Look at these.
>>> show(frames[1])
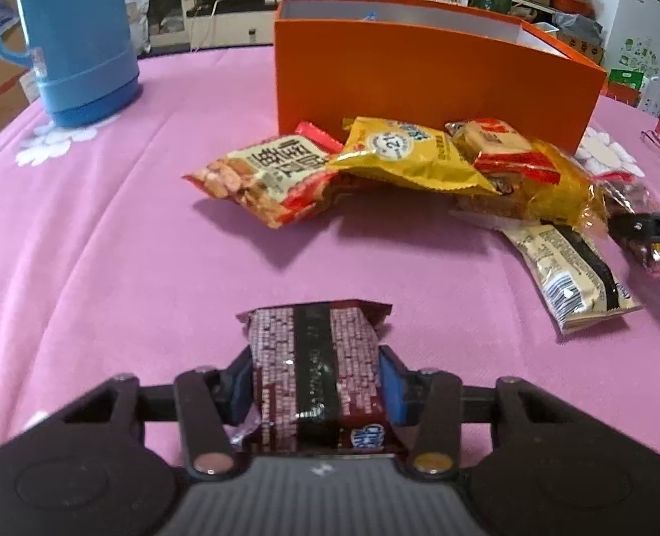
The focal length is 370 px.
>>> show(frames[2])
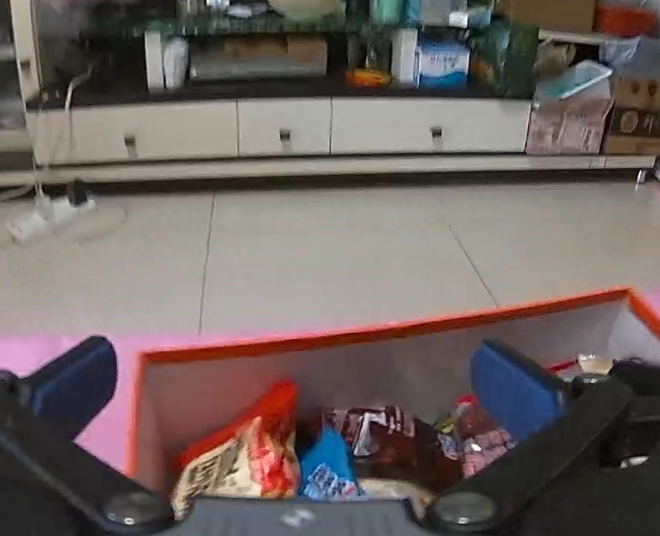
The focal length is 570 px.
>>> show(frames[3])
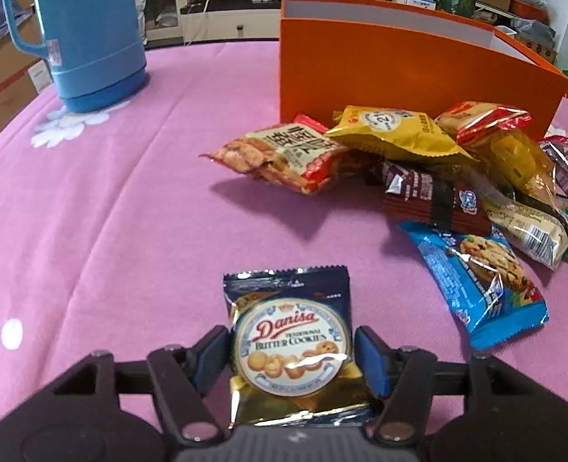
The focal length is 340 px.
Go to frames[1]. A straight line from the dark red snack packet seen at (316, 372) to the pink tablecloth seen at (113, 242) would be 169mm long.
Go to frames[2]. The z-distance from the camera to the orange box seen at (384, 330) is 282mm.
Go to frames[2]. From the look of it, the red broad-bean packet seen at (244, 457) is 230mm from the camera.
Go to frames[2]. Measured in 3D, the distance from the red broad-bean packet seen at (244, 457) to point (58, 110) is 1346mm.
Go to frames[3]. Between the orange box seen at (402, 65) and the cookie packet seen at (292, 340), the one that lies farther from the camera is the orange box.
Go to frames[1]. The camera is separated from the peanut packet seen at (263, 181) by 202mm.
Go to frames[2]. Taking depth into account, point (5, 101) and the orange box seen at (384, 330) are 1580mm apart.
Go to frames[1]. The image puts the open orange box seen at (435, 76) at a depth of 241mm.
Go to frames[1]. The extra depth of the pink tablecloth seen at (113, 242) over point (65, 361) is 57mm.
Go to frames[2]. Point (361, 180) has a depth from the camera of 1587mm.
